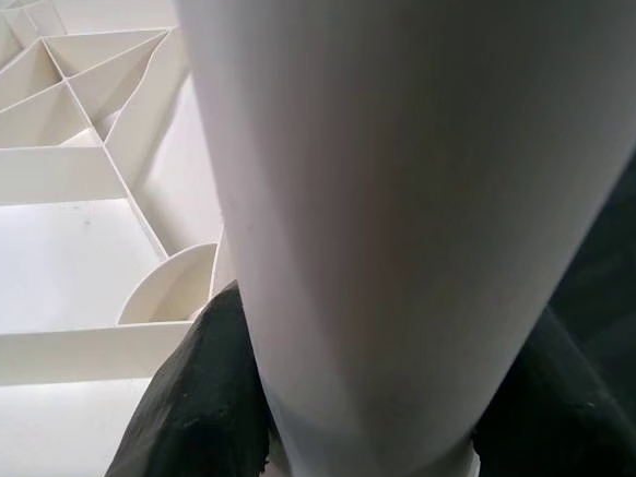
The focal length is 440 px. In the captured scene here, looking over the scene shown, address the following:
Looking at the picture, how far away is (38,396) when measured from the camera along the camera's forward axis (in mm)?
166

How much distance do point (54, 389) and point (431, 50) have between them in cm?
18.3

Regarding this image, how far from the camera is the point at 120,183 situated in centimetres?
22.2

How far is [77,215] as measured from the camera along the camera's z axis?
222 millimetres

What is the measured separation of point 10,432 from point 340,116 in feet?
0.582

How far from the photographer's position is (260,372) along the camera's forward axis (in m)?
0.062

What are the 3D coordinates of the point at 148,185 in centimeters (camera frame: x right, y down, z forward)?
(-8.4, -2.7, 21.9)

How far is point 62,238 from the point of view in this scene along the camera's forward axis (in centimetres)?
21.1

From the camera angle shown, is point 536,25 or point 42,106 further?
point 42,106

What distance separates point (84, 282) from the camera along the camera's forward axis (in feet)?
0.626

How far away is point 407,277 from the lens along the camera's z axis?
56 mm

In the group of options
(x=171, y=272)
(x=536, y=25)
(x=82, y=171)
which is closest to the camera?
(x=536, y=25)

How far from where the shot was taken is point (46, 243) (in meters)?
0.210

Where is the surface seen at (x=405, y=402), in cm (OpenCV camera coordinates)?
(1.1, 2.0, 5.5)

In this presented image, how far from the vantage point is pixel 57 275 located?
0.196 meters

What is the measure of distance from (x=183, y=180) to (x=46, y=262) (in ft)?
0.234

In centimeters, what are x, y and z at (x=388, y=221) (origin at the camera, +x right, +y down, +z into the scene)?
(0.8, -0.2, 5.2)

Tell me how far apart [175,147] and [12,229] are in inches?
3.47

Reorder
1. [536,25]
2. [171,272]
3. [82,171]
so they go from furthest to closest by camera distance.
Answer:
[82,171] → [171,272] → [536,25]
